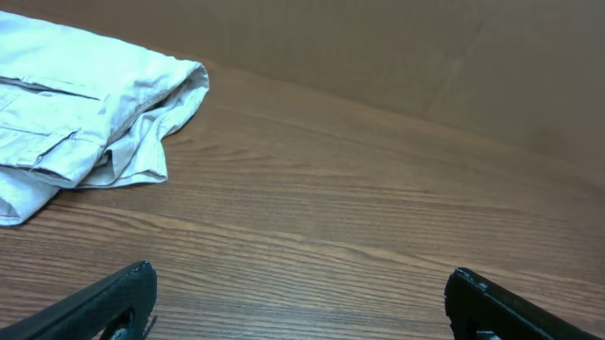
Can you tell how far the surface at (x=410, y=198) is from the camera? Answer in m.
0.404 meters

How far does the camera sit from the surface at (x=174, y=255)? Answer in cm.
23.9 centimeters

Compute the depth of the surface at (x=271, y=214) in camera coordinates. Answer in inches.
12.0 inches

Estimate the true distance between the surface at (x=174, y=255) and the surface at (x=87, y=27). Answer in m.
0.466 meters

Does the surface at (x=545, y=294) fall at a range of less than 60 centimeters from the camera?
Yes

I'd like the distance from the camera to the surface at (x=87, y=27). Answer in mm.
493 millimeters

